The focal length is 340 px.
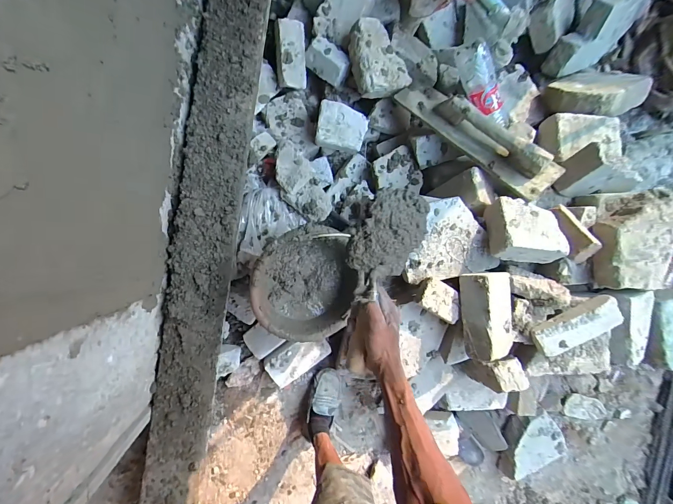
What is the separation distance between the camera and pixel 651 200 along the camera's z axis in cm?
79.2

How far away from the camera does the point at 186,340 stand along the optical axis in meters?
0.924

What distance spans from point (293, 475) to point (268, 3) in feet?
4.758

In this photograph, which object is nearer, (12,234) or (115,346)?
(12,234)

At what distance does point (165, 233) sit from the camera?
0.930 metres

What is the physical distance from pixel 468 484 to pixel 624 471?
58.7 centimetres

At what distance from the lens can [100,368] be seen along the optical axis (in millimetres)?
684

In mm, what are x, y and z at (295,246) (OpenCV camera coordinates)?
(-110, -14, 920)

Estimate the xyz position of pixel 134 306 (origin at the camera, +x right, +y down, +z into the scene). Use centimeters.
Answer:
(-47.6, 12.9, 80.4)

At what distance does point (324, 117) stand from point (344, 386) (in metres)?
0.838

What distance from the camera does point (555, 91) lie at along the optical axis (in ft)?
3.313

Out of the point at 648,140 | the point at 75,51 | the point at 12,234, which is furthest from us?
the point at 648,140

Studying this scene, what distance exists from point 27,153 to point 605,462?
182.3 cm

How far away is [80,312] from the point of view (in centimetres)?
59.7

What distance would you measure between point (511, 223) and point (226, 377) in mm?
899

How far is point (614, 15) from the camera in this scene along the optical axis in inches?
39.98

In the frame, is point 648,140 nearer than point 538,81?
Yes

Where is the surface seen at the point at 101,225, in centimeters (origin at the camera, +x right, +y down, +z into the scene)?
(-42.8, -4.7, 61.9)

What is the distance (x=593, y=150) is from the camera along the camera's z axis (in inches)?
33.45

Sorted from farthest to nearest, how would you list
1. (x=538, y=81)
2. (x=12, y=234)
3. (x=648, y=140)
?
(x=538, y=81)
(x=648, y=140)
(x=12, y=234)

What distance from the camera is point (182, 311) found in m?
0.902

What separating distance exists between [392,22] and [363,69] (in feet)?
0.807

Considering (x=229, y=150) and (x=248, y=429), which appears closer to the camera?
(x=229, y=150)
